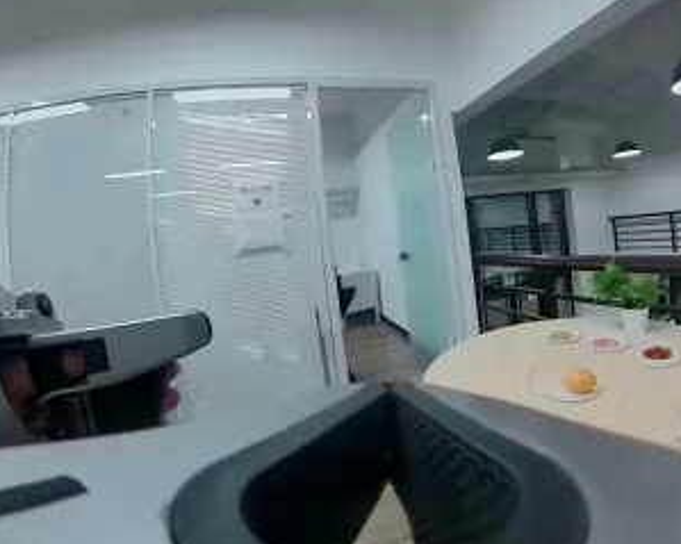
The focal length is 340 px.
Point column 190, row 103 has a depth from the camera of 6.9 feet.
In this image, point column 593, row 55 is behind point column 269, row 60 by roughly 3.8 feet.
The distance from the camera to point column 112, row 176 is 6.7 feet.
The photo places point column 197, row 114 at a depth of 7.0 feet.
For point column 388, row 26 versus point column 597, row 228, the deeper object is point column 597, row 228.
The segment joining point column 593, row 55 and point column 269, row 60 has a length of 14.3 feet.
